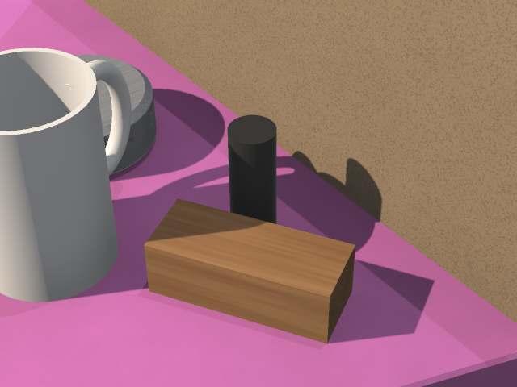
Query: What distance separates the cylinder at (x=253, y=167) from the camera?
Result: 50.6 cm
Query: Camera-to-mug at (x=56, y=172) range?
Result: 45.8 cm
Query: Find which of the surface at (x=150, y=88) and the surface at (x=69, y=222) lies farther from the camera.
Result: the surface at (x=150, y=88)
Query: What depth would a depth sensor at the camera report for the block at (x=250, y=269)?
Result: 47.5 cm
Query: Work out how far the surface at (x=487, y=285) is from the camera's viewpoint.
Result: 49.6 cm
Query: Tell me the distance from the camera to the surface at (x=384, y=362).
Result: 47.2 cm
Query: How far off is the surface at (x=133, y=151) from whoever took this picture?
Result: 57.5 cm
